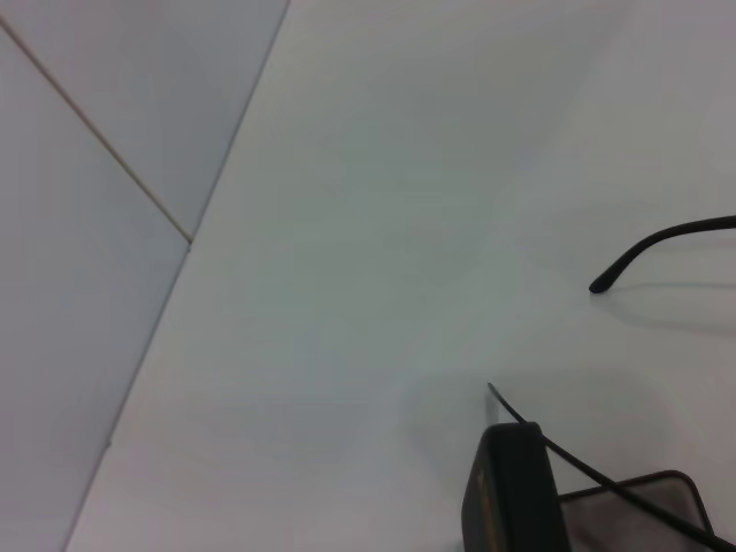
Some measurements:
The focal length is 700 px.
the spot at x=320, y=294 camera distance: 38.9 cm
the spot at x=359, y=101 camera distance: 49.0 cm
the spot at x=612, y=338 camera distance: 30.3 cm
the spot at x=401, y=323 camera distance: 35.3 cm
